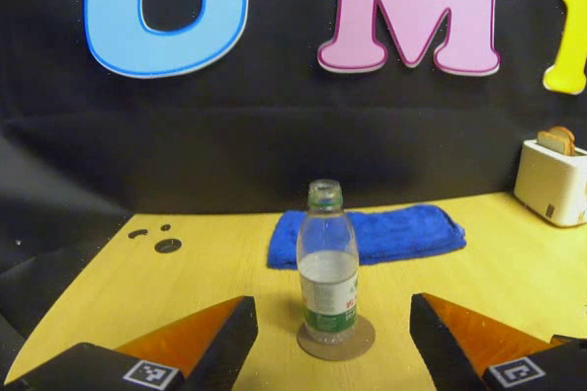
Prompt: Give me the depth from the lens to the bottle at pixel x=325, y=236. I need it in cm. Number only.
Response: 27.1

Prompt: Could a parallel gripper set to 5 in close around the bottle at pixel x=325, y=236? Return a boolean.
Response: true

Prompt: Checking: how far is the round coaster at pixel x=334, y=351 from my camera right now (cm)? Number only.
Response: 30.6

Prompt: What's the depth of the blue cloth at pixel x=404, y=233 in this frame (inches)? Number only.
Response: 20.7

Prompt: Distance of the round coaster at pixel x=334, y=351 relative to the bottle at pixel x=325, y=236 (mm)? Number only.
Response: 185

